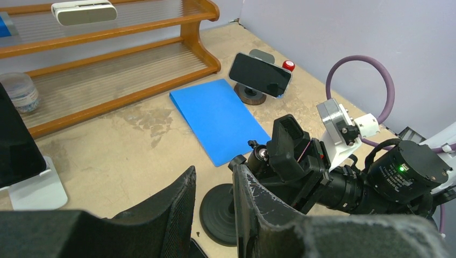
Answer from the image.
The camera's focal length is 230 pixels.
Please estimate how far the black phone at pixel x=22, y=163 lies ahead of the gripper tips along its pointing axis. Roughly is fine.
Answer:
Looks like 11 centimeters.
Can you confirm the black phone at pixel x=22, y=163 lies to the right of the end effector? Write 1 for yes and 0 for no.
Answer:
0
